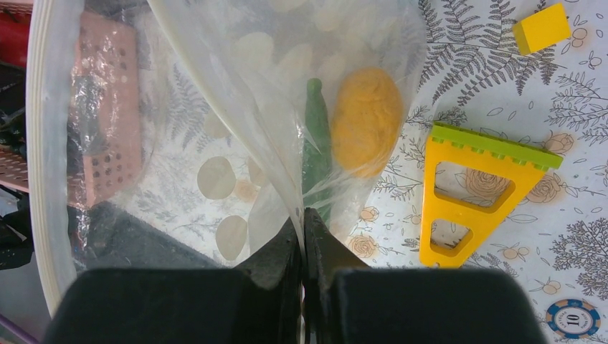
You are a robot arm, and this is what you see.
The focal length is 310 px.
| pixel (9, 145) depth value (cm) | 40.3 |
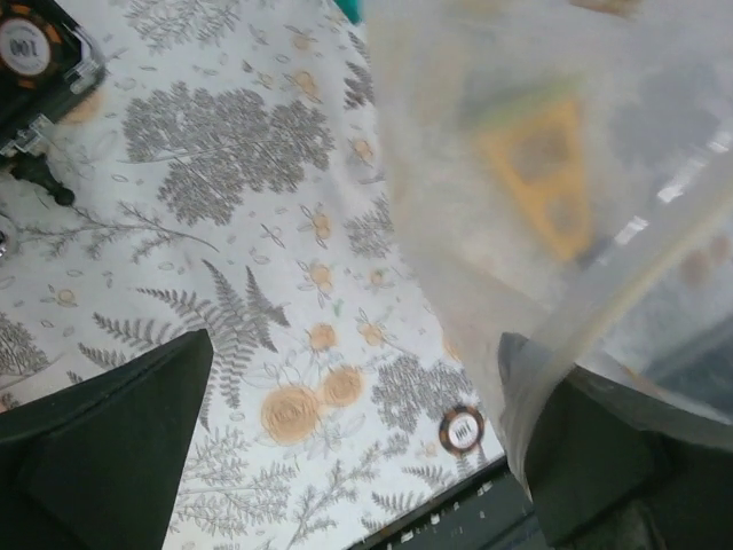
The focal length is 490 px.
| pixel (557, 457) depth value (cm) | 10.6 |
